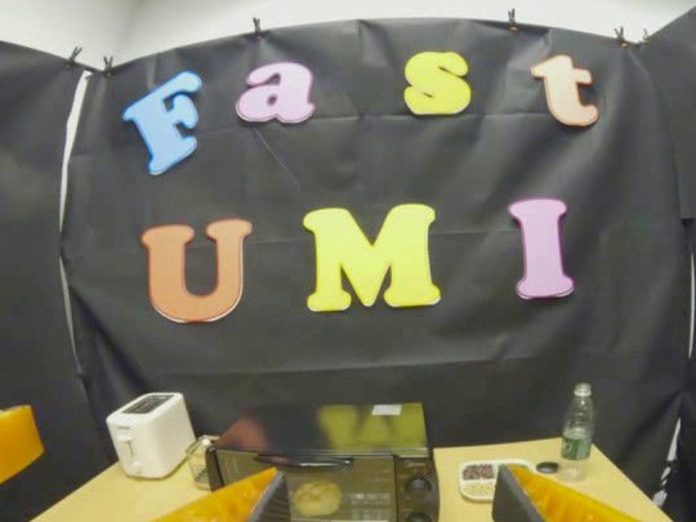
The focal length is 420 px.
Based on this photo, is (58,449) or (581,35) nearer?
(58,449)

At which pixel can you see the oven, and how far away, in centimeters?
(330, 477), 51.5 centimeters

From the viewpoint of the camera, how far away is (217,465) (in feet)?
1.723

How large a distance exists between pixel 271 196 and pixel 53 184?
655mm

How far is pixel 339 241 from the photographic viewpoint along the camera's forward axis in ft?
3.628

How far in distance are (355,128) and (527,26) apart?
0.752 m

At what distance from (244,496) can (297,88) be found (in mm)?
1206

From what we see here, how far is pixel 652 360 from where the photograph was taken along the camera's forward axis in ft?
2.937

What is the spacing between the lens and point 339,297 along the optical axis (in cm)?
109.1

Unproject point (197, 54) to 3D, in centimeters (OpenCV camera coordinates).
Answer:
(-48.7, -76.1, 110.1)

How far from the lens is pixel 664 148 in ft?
3.145

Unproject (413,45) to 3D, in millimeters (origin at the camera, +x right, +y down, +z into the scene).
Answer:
(177, -763, 1101)

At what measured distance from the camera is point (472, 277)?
1050 mm

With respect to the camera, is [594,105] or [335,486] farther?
[594,105]

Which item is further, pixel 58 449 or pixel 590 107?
pixel 590 107

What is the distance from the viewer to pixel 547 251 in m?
1.024

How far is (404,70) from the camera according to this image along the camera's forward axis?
110.6cm

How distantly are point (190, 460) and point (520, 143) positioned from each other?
48.09 inches
